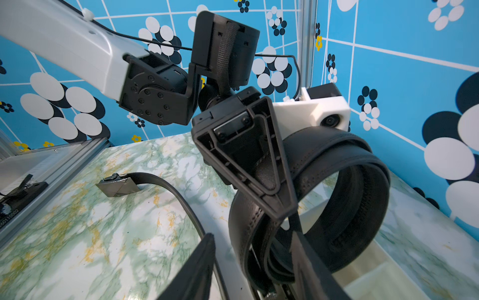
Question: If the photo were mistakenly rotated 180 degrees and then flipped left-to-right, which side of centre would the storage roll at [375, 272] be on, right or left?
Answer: right

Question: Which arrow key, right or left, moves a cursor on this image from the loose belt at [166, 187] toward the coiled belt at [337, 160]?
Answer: right

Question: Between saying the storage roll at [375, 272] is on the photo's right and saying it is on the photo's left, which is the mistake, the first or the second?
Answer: the second

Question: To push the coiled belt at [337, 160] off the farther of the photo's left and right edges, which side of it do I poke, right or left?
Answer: right

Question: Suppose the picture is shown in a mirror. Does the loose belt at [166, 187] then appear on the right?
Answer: yes

